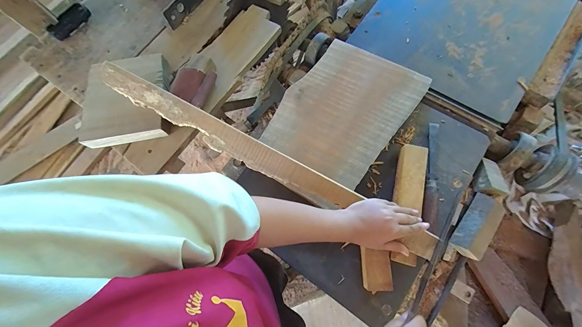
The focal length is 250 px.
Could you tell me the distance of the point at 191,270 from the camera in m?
0.219

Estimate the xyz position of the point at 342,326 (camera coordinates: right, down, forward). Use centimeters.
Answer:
(18.1, 57.6, 89.1)

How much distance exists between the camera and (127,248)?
17.0 cm

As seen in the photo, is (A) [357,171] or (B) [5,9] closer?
(A) [357,171]

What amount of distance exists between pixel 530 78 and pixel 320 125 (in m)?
0.478

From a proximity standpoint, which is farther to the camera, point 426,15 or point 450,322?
point 450,322

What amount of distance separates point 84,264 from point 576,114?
120.4 centimetres

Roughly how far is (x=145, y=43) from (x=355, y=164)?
601 millimetres

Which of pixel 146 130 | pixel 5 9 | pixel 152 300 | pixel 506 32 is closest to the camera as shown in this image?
pixel 152 300

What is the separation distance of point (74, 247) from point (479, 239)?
569mm

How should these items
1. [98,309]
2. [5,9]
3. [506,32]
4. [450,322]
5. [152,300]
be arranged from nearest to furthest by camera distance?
[98,309] < [152,300] < [506,32] < [450,322] < [5,9]

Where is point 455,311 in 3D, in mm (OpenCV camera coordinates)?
(566, 509, 865)

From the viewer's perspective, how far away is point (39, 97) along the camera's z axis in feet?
5.419

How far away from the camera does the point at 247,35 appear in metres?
0.608

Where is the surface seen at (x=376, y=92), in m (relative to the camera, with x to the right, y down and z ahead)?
(0.187, -0.154, 0.549)

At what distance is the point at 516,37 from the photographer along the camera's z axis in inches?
23.19

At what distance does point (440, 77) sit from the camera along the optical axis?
1.890 ft

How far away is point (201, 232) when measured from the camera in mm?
244

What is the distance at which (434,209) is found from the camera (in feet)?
1.536

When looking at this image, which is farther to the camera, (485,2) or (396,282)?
(485,2)

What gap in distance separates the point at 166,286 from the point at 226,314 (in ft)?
0.195

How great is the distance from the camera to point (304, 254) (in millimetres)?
490

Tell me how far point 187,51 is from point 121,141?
0.855 ft
